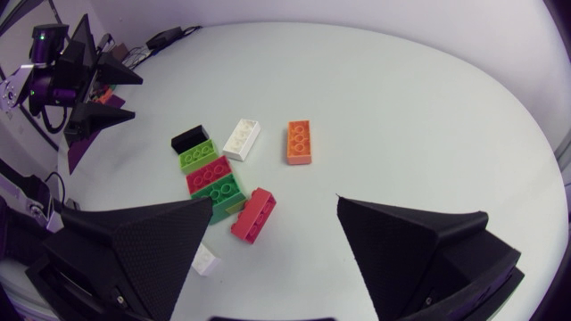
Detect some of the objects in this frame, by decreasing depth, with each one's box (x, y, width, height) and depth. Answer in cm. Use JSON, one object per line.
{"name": "white toy brick", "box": [223, 119, 38, 42], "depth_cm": 30.9}
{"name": "lime green toy brick", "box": [179, 139, 39, 36], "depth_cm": 30.0}
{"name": "orange toy brick", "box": [287, 120, 24, 45], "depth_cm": 26.7}
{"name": "red toy brick", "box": [186, 156, 45, 38], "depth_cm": 25.5}
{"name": "lime green toy brick", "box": [191, 174, 55, 51], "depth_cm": 23.5}
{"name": "red toy brick", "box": [231, 188, 45, 55], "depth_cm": 21.3}
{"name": "white toy brick", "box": [192, 243, 28, 33], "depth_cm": 20.2}

